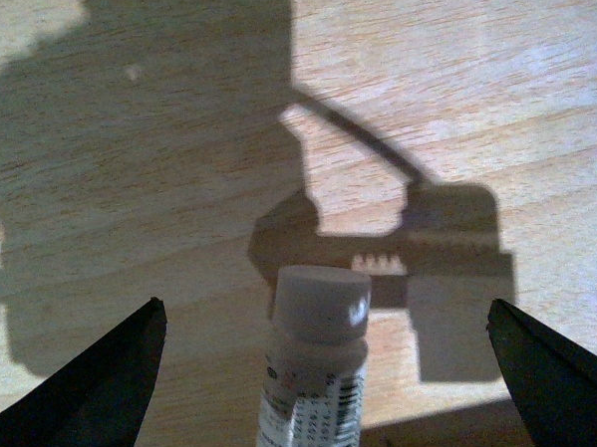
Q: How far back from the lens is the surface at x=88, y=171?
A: ~12.9 centimeters.
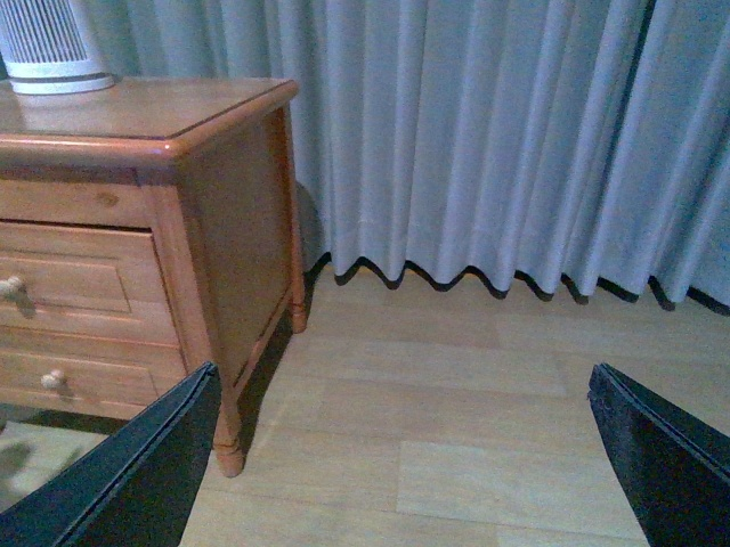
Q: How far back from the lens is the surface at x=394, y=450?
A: ~72.0 centimeters.
